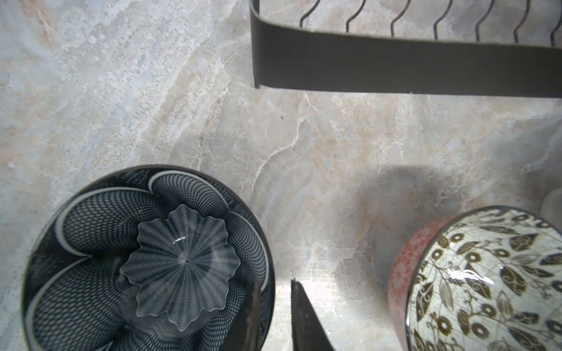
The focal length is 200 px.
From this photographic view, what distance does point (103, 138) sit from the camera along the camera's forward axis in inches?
5.99

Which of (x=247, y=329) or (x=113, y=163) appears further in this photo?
(x=113, y=163)

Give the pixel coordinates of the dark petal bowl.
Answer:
(146,261)

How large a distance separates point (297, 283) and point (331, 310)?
0.093 meters

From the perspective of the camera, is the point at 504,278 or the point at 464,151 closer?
the point at 504,278

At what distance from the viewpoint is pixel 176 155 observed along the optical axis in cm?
15.5

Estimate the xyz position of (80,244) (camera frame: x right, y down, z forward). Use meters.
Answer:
(-0.106, 0.033, 0.106)

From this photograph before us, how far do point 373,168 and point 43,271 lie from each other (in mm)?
215

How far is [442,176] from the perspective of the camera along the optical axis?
17.2 centimetres

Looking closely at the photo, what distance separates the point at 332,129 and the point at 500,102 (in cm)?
16.2

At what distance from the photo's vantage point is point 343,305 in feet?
0.521

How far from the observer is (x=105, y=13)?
0.158 metres

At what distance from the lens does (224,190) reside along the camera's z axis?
0.105 metres

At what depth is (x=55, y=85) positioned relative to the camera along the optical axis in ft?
0.498

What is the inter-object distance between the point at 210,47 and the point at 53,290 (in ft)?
0.579

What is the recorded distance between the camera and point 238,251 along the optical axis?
122mm

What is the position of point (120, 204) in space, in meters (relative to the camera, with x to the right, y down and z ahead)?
(-0.086, 0.013, 0.107)

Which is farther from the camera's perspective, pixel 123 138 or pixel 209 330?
pixel 123 138
